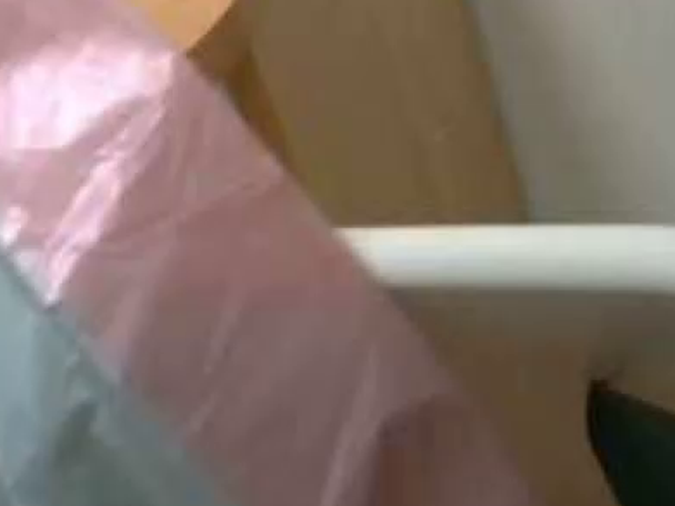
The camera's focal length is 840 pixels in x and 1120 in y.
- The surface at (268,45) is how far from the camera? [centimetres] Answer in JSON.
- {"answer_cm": 26.1}
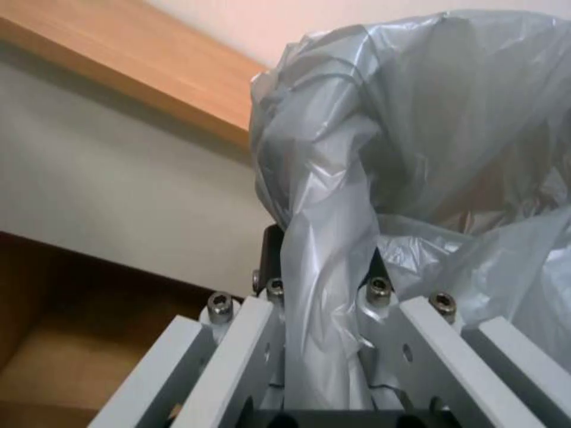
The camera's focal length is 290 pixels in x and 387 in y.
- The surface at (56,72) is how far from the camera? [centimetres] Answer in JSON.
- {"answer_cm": 19.9}
